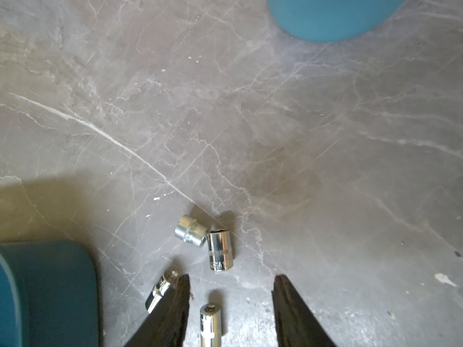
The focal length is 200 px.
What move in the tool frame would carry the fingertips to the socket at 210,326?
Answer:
Left 11 millimeters; down 70 millimeters; forward 20 millimeters
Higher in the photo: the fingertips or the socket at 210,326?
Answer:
The fingertips
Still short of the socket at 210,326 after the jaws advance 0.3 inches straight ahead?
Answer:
Yes
